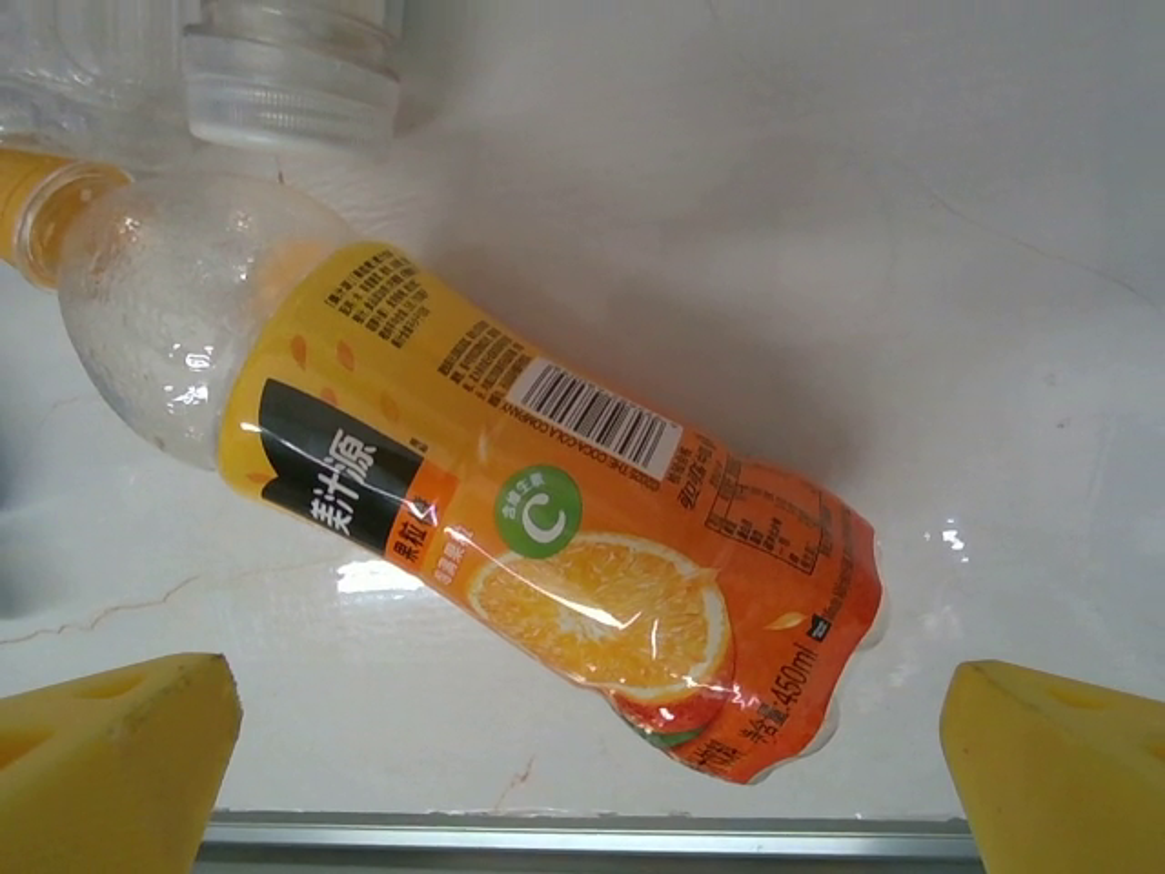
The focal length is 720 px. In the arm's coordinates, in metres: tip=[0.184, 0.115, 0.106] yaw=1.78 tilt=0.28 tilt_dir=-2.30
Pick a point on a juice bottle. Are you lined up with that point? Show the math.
Juice bottle: pixel (528, 528)
Spot straight below the gripper: (622, 580)
Offset right in the image ~ -0.018 m
Offset up in the image ~ 0.009 m
Image right, in the arm's axes = (cos(yaw), sin(yaw)) = (cos(1.78), sin(1.78)) = (-0.208, 0.978)
Image up, in the arm's axes = (-sin(yaw), cos(yaw)) = (-0.978, -0.208)
Move = offset right * image right + offset up * image up = -0.018 * (-0.208, 0.978) + 0.009 * (-0.978, -0.208) = (-0.005, -0.019) m
Goal = tip + move = (0.184, 0.115) + (-0.005, -0.019) = (0.179, 0.096) m
Length of the move = sqrt((-0.005)**2 + (-0.019)**2) = 0.01965 m
Lined up (within 0.02 m)? 0.01965 < 0.02, so yes
